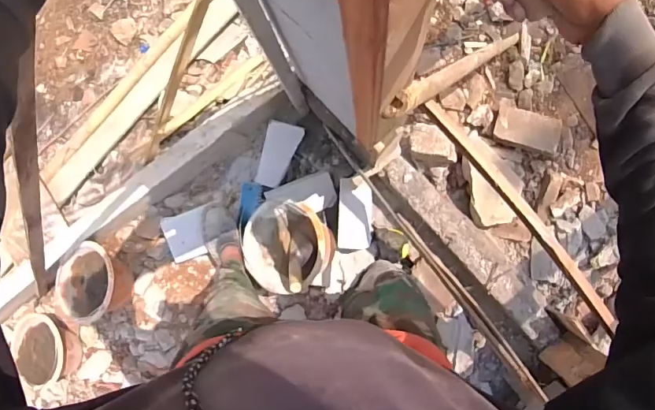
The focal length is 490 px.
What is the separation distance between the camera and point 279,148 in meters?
1.477

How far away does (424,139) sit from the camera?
1393 mm

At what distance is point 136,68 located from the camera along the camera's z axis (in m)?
1.721

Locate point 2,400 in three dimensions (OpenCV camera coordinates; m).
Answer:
(-0.167, 0.111, 0.203)

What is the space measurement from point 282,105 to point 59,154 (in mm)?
935

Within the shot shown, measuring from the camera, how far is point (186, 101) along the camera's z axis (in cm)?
169.4

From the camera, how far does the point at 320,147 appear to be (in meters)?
1.518

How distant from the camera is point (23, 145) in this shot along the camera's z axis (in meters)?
0.631

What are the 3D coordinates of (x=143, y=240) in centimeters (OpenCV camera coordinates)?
(-60.8, 12.4, 153.7)

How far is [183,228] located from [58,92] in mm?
901

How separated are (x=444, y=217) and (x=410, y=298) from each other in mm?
543

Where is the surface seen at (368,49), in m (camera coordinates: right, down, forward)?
(0.045, -0.151, 0.463)

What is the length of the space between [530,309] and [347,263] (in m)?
0.581

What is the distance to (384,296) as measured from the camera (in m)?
0.862

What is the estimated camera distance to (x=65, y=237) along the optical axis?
1.470 metres

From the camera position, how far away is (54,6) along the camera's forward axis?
1814 millimetres
